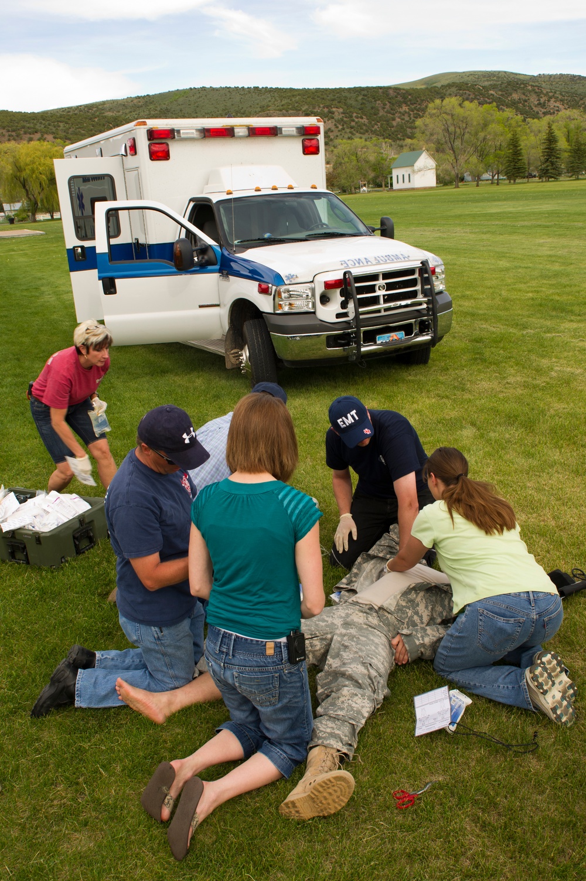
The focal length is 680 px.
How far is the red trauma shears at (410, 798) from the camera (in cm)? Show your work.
Edge pixels: (392, 793), (435, 782)
Actual size parallel to the image plane: about 17.5 cm
Size in pixels = sqrt((435 - 392)^2 + (793 - 782)^2) = 44 px
Distance from the camera = focal length * actual size / size in pixels = 680 * 17.5 / 44 = 270.5 cm
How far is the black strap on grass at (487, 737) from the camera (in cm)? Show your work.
Edge pixels: (453, 734), (537, 739)
Actual size parallel to the image plane: about 35.1 cm
Size in pixels = sqrt((537 - 453)^2 + (739 - 734)^2) = 84 px
Distance from the camera = focal length * actual size / size in pixels = 680 * 35.1 / 84 = 284.1 cm
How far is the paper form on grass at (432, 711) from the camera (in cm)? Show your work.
Edge pixels: (447, 685), (415, 735)
Actual size parallel to the image plane: about 26.3 cm
Size in pixels = sqrt((447 - 415)^2 + (735 - 685)^2) = 59 px
Distance from the camera = focal length * actual size / size in pixels = 680 * 26.3 / 59 = 303.1 cm
